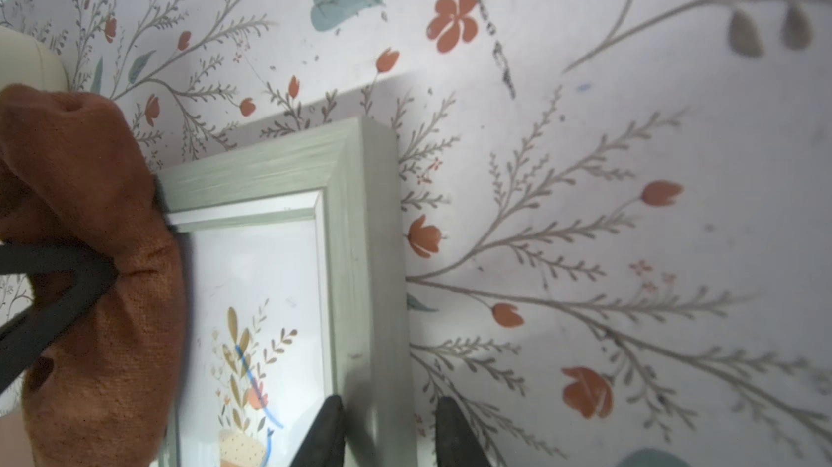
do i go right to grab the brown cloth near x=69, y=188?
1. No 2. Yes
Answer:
1
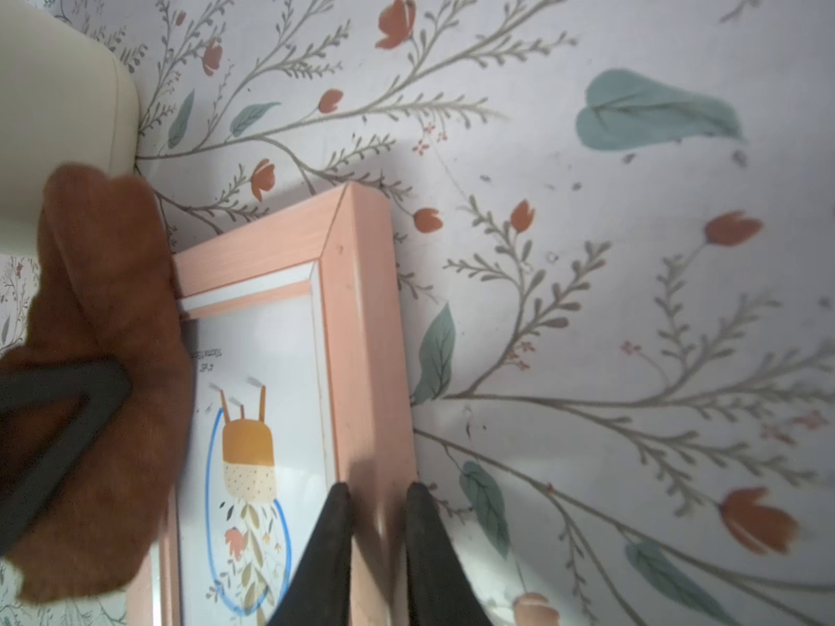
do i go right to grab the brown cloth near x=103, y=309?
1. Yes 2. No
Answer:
2
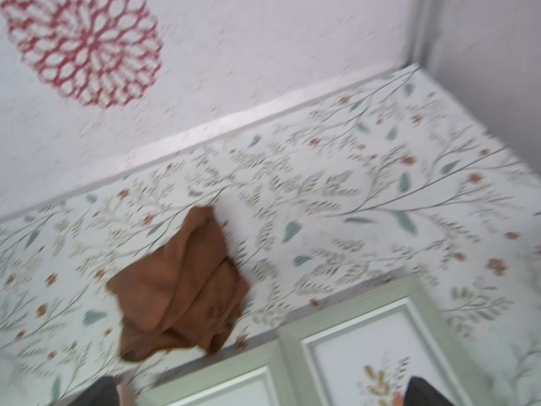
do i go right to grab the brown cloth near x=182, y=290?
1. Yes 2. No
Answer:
2
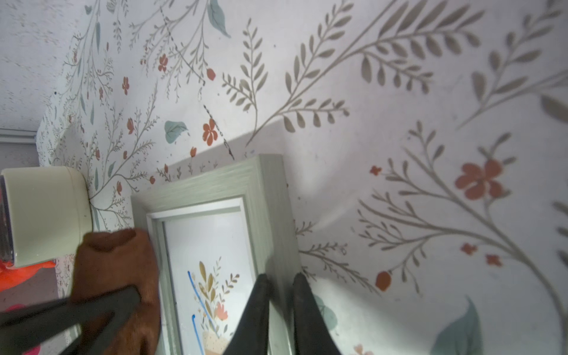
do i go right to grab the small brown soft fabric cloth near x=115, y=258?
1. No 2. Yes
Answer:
1
